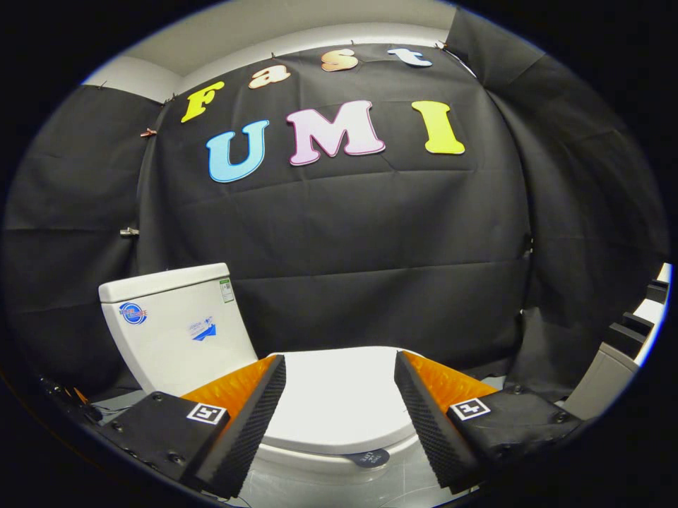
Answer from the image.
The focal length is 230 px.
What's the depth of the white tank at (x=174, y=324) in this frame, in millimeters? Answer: 355
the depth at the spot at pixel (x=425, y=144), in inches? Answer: 27.7
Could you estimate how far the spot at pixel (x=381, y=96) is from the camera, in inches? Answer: 27.9
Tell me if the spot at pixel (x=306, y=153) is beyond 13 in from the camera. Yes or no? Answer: Yes
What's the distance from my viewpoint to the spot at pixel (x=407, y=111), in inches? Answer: 27.6
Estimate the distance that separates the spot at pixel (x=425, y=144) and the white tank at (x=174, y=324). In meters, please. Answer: 0.952
